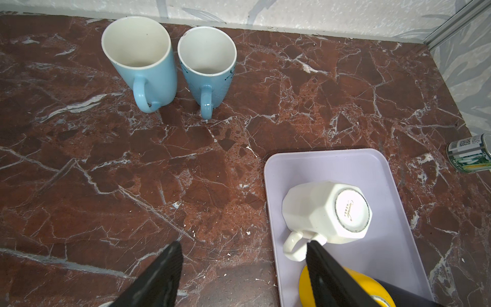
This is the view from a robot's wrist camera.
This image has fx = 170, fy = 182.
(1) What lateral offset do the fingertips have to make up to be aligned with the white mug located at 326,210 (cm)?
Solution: right: 9.7
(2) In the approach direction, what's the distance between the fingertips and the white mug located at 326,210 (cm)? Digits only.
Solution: 8.9
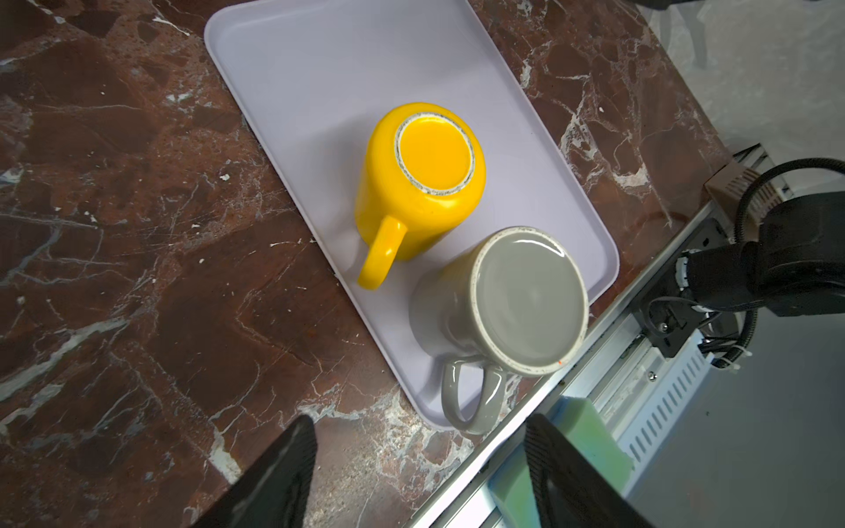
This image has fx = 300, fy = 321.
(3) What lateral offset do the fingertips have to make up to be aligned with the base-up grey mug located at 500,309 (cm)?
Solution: right: 4.3
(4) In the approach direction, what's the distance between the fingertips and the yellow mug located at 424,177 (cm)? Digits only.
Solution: 11.5
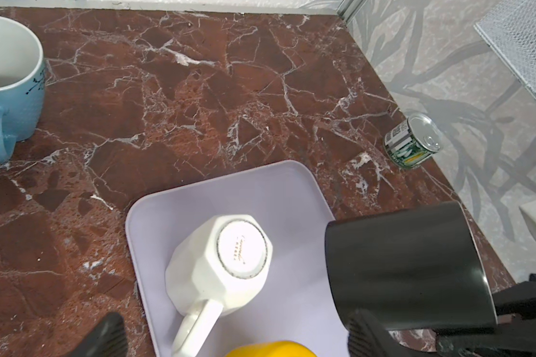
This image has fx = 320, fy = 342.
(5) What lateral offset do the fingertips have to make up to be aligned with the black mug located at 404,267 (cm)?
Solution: right: 11.9
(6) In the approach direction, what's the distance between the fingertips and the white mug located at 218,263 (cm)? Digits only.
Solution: 13.0
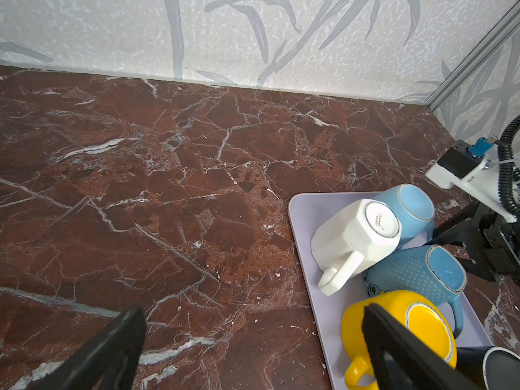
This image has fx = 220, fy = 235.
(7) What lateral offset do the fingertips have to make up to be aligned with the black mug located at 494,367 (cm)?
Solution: right: 24.2
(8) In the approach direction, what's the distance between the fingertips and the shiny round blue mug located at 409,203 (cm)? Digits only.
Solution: 20.8
